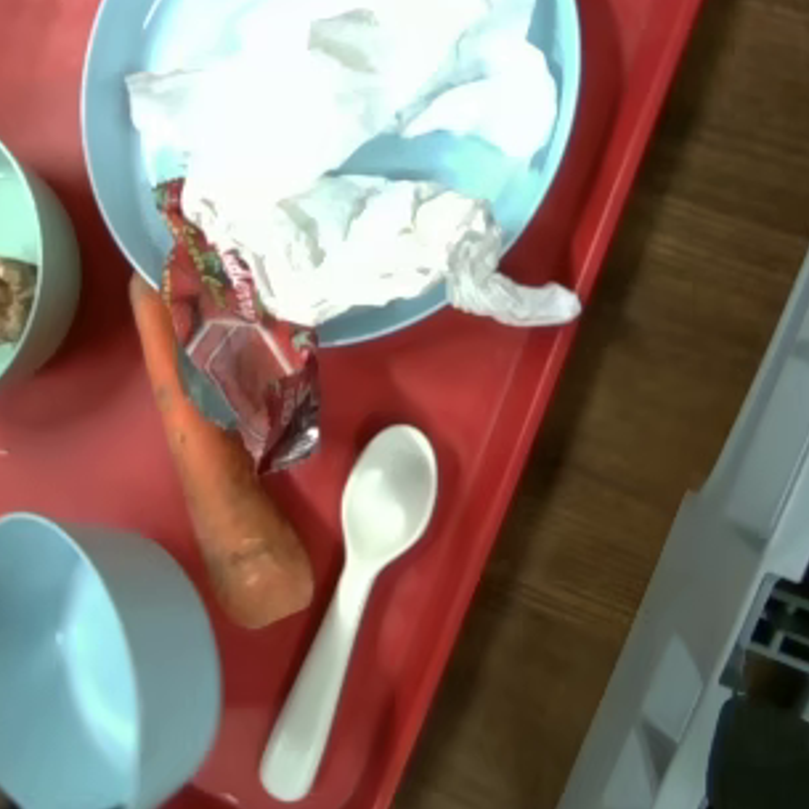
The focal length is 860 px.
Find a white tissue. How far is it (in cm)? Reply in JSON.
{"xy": [383, 51], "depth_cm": 27.7}
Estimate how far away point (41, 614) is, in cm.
34.8
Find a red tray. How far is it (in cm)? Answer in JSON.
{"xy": [54, 449], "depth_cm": 37.3}
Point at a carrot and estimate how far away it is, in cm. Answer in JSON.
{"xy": [248, 539], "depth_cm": 30.8}
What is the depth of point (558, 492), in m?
0.309
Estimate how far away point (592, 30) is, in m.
0.291
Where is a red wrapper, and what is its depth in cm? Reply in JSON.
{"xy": [248, 351], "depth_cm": 30.7}
